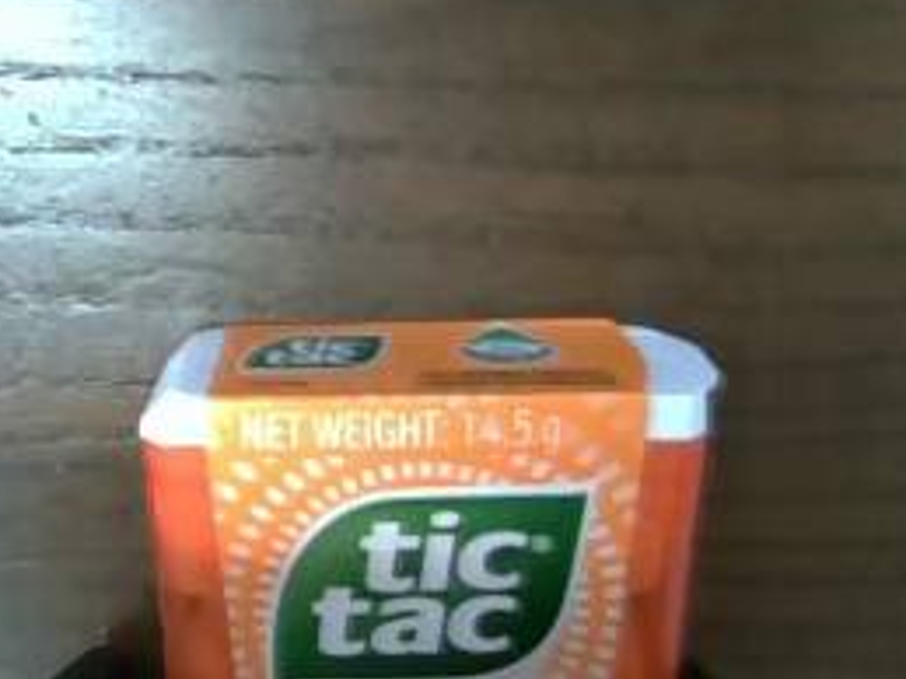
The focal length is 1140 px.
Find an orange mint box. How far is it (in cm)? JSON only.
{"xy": [428, 477], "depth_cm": 7.4}
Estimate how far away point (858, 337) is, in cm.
9.0
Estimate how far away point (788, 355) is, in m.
0.090
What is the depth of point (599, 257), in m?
0.087
